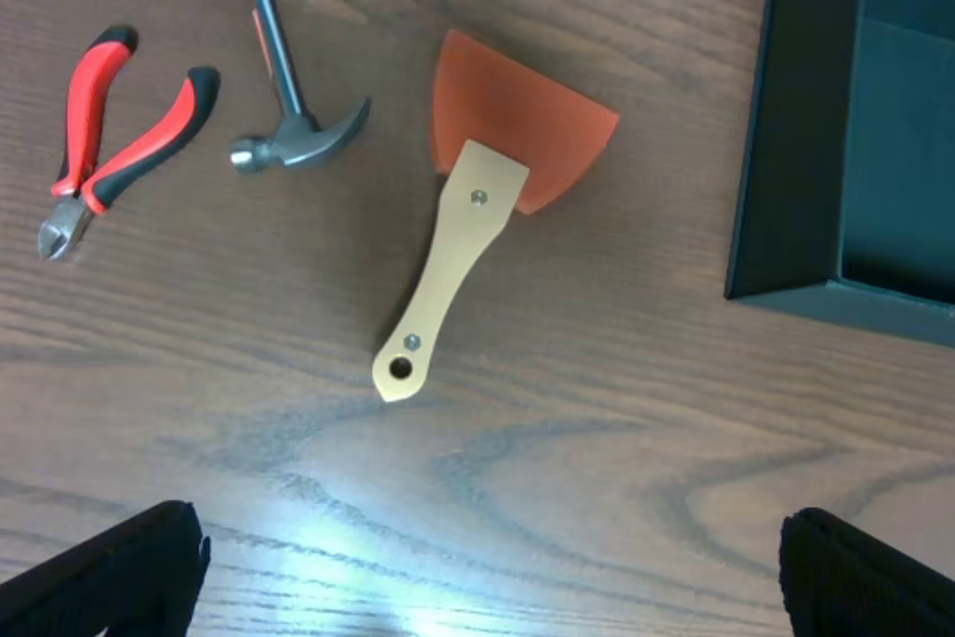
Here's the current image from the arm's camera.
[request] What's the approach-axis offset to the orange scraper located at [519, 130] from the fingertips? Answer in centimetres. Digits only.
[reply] 23.6
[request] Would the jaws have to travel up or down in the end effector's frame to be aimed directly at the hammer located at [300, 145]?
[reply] up
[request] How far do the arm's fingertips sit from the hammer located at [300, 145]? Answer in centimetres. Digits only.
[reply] 23.2
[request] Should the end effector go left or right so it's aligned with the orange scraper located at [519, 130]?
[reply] right
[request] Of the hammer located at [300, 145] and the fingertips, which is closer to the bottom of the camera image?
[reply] the fingertips
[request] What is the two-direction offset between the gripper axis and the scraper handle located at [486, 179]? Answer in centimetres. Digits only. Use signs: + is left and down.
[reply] [0.3, -1.2]
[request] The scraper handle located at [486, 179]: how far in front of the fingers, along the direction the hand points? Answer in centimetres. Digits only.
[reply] 21.3
